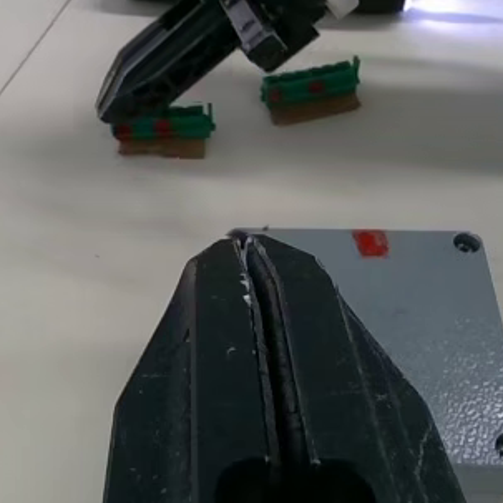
Q1. How far should the jaws open to grab the small green terminal block located at <176, 133>?
A1. approximately 0.8 inches

Q2. Camera distance of the small green terminal block located at <176, 133>?
A2. approximately 12.3 inches

Q3. how long is the thing, the small green terminal block located at <176, 133>
A3. approximately 1.8 inches

